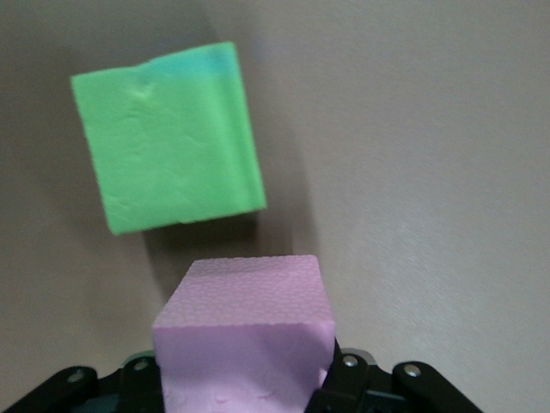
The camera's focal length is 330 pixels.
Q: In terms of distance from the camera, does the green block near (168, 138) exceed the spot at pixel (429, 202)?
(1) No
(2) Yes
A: (1)
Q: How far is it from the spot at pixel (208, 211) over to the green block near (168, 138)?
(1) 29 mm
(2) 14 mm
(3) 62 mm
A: (1)
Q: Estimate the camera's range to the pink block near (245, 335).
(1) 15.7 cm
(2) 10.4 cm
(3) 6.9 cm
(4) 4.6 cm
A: (2)
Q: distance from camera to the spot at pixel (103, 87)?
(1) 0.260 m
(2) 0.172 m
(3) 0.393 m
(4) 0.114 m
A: (4)
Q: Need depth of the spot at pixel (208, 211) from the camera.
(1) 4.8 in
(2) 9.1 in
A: (1)
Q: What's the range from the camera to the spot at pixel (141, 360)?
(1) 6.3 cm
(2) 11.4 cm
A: (2)
